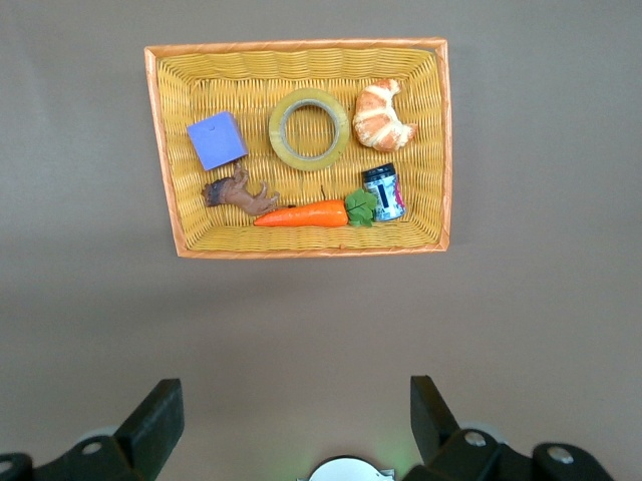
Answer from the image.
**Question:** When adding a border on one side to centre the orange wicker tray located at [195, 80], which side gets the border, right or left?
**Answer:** left

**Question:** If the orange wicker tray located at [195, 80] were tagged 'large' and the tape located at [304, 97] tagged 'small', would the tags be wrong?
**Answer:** no

